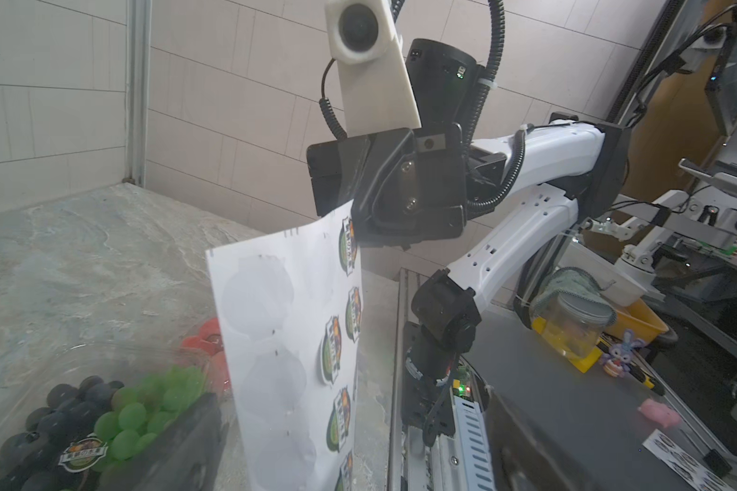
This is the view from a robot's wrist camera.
How far must I push the gripper forward so the fingertips line up with the sticker sheet seen at 284,279?
1.6 cm.
Which side would I find the sticker sheet seen at 284,279 on relative to my fingers, left or right?
A) left
B) right
A)
